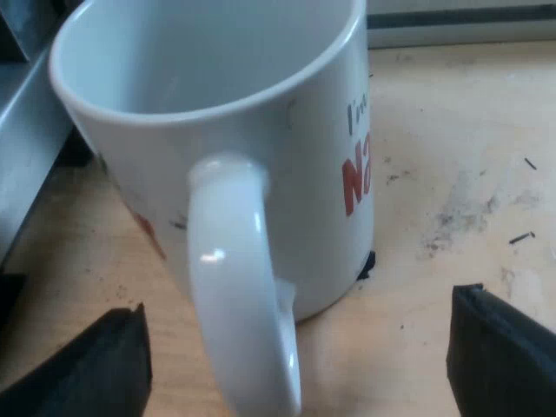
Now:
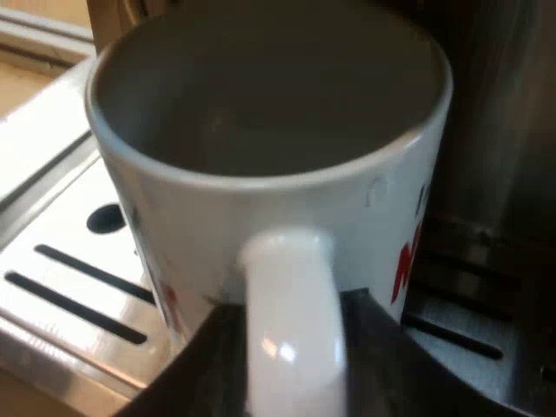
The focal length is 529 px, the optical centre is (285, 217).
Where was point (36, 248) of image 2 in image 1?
out of view
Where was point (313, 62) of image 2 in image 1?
out of view
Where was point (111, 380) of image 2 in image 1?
out of view
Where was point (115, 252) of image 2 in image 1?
out of view
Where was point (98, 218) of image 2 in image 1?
out of view
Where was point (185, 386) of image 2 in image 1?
on the gripper
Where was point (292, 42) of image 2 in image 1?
out of view
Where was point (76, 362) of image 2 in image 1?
out of view
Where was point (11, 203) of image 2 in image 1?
out of view
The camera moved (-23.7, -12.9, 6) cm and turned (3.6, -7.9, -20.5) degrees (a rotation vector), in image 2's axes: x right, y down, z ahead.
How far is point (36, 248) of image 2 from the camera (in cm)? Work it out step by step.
Same point in image 1: out of view, so can't triangulate
Depth by eye ≈ 21.9 cm
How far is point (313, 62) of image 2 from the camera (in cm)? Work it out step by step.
Same point in image 1: out of view, so can't triangulate
Depth by eye ≈ 16.4 cm
